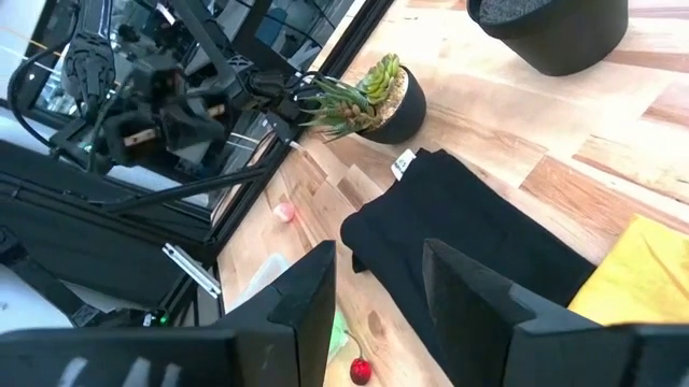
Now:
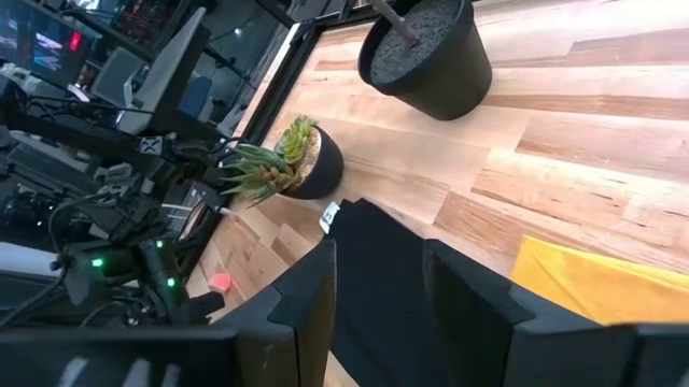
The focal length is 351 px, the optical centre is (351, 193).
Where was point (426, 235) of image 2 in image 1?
[510, 198]
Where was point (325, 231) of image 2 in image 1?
[397, 178]
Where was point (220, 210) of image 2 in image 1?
[289, 143]
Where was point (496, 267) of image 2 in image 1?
[591, 243]
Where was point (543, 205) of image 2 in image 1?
[664, 185]
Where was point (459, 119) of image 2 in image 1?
[572, 76]
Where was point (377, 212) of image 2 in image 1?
[457, 166]
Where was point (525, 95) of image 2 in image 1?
[670, 53]
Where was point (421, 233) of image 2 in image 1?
[504, 195]
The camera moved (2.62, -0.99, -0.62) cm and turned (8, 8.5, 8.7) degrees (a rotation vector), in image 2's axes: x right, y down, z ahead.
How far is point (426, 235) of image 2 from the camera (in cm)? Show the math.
In image 1: (510, 198)
Lens distortion: small
Corrected for the turn = (510, 198) rotated by (-8, -8.5, -8.7) degrees = (454, 226)
Shift in x = 454 - 426 = 28 px
Pixels from centre = 454 - 351 = 103 px
Depth = (focal length × move right - pixels from centre × move ahead) / shift = (351 × 2.62 - 103 × (-0.62)) / 28 = (919.62 - (-63.86)) / 28 = 983.48 / 28 = 35.1 cm
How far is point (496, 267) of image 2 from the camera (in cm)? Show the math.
In image 1: (591, 243)
Lens distortion: small
Corrected for the turn = (591, 243) rotated by (-8, -8.5, -8.7) degrees = (533, 256)
Shift in x = 533 - 496 = 37 px
Pixels from centre = 533 - 351 = 182 px
Depth = (focal length × move right - pixels from centre × move ahead) / shift = (351 × 2.62 - 182 × (-0.62)) / 37 = (919.62 - (-112.84)) / 37 = 1032.46 / 37 = 27.9 cm
